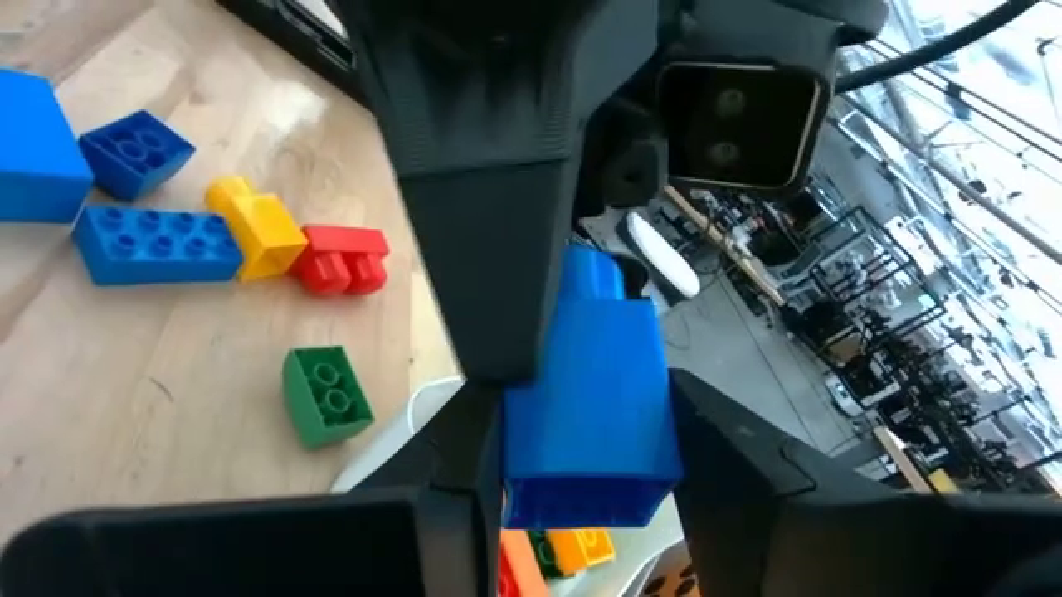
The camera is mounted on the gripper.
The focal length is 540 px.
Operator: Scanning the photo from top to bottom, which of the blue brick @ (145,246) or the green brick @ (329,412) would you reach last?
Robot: the green brick
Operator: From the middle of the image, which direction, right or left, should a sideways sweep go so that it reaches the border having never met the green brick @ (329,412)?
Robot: right
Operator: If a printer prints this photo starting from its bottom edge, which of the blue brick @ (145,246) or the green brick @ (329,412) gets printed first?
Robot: the green brick
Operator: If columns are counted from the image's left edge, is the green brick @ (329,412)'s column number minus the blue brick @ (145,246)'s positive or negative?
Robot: positive
